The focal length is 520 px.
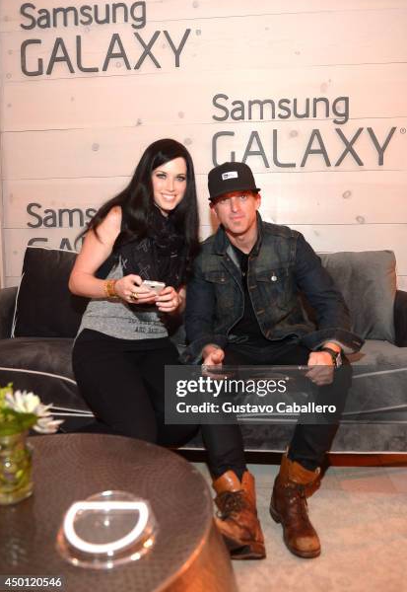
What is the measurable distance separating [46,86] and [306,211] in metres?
1.57

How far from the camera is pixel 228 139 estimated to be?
9.08 feet

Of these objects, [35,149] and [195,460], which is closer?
[195,460]

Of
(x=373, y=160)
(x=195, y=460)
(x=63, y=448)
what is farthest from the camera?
(x=373, y=160)

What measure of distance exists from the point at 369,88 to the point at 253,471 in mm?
1943

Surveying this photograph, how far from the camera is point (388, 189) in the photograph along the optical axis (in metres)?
2.71

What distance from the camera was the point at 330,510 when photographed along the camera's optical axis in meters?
1.82

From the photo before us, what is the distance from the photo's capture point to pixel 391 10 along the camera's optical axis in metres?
2.60

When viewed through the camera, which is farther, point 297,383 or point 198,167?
point 198,167

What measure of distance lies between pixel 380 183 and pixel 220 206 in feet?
3.80

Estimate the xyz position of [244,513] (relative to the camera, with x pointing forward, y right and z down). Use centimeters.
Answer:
(155, 12, 64)

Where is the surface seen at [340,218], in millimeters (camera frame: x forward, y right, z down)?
(2763, 723, -408)

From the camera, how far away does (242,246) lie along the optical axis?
205 cm

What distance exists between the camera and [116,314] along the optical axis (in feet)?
6.20

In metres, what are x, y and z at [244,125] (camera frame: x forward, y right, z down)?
(2.74, 0.22, -0.89)

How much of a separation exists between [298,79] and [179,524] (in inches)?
93.0

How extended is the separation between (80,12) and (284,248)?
1792mm

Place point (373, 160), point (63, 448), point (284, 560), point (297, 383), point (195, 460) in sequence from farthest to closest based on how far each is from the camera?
point (373, 160)
point (195, 460)
point (297, 383)
point (284, 560)
point (63, 448)

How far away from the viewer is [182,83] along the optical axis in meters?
2.76

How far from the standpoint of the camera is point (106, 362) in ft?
5.75

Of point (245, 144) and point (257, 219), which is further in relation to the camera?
point (245, 144)

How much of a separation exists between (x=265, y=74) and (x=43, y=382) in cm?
187

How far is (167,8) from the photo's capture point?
2.71 metres
